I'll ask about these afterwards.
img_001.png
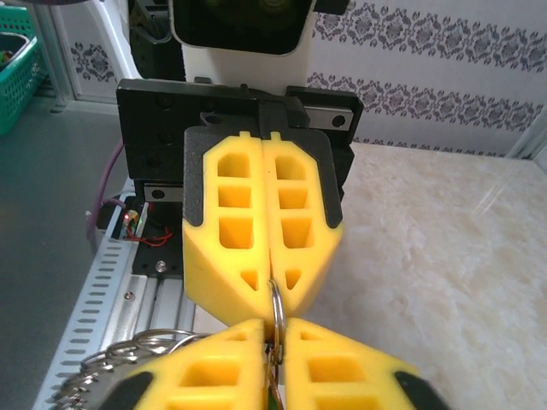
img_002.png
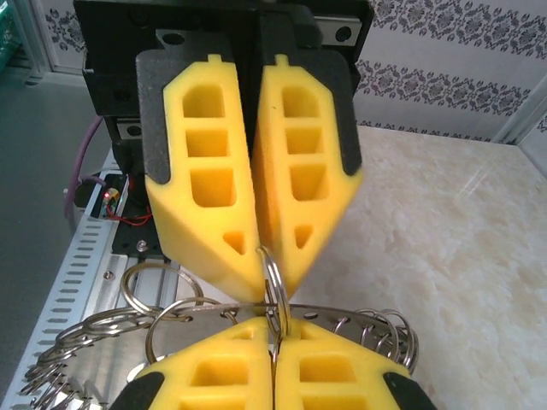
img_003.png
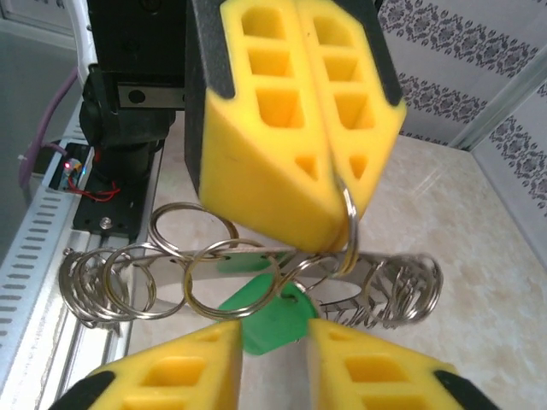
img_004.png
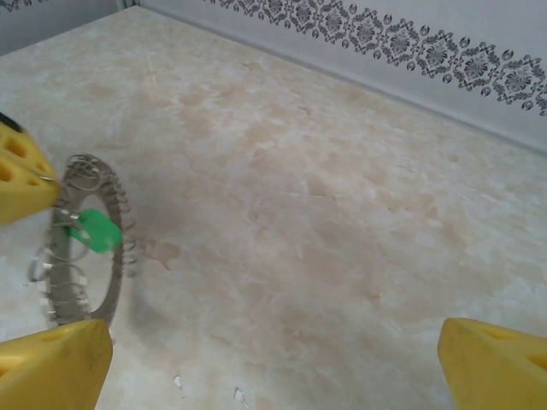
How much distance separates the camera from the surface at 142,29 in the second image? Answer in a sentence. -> The surface at 142,29 in the second image sits 0.100 metres from the camera.
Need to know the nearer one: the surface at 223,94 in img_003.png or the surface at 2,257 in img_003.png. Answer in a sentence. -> Weighing the surface at 223,94 in img_003.png against the surface at 2,257 in img_003.png for camera distance, the nearer is the surface at 223,94 in img_003.png.
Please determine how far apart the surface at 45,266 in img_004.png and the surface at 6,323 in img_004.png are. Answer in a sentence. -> The surface at 45,266 in img_004.png and the surface at 6,323 in img_004.png sit about 0.178 metres from each other.
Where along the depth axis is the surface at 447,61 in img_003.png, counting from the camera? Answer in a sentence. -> The photo places the surface at 447,61 in img_003.png at a depth of 0.699 metres.
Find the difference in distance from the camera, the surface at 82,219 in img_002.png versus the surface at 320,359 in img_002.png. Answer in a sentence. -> Subtracting the depth of the surface at 320,359 in img_002.png from that of the surface at 82,219 in img_002.png gives 0.350 metres.
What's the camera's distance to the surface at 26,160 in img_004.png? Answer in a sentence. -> Along the camera's viewing axis, the surface at 26,160 in img_004.png is 0.172 metres out.
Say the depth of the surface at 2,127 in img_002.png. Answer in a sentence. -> The camera sees the surface at 2,127 in img_002.png at a depth of 0.497 metres.
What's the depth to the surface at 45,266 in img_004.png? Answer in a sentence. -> Along the camera's viewing axis, the surface at 45,266 in img_004.png is 0.179 metres out.
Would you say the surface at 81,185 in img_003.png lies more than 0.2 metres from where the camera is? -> yes
